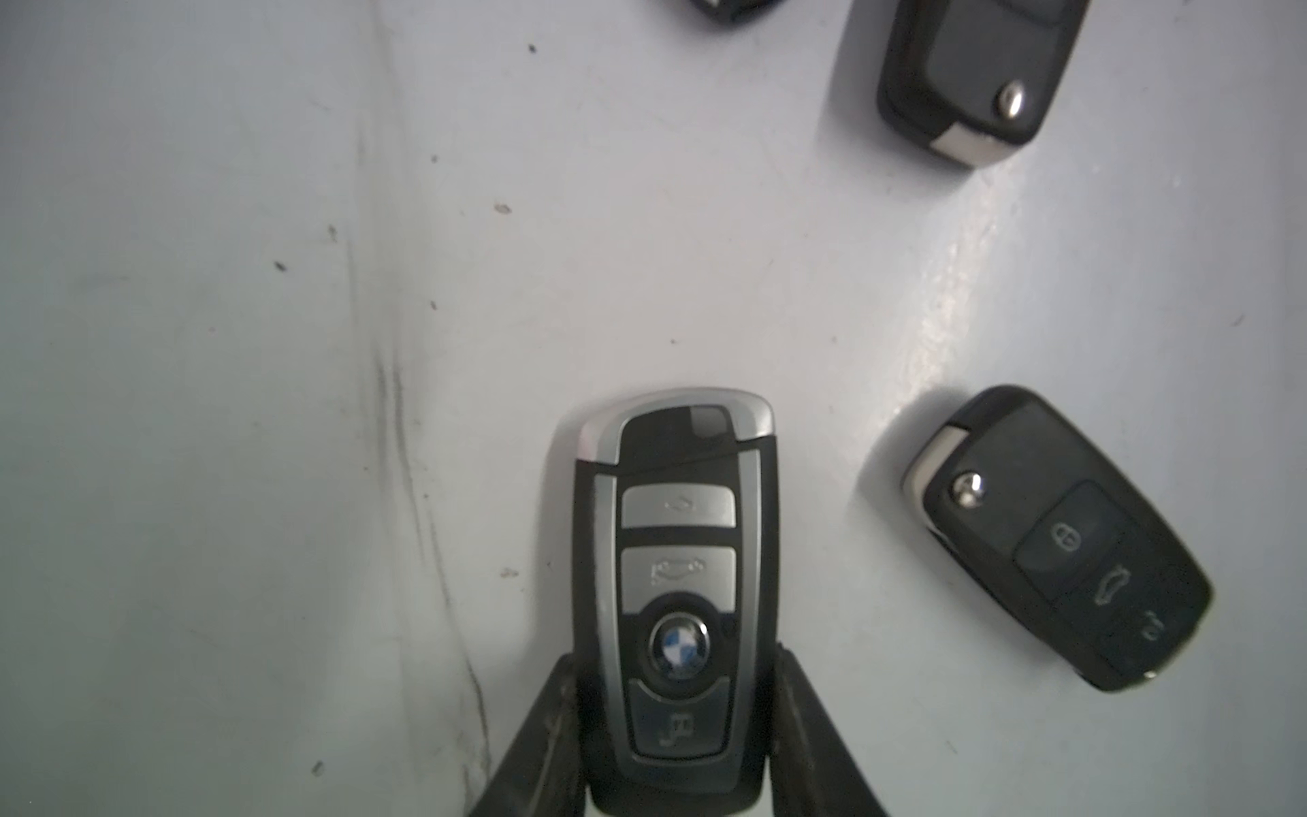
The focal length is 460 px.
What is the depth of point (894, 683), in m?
0.105
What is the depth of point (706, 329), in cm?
9.8
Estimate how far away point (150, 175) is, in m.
0.090
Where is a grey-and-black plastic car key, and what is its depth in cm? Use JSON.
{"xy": [1014, 489], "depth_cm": 9.1}
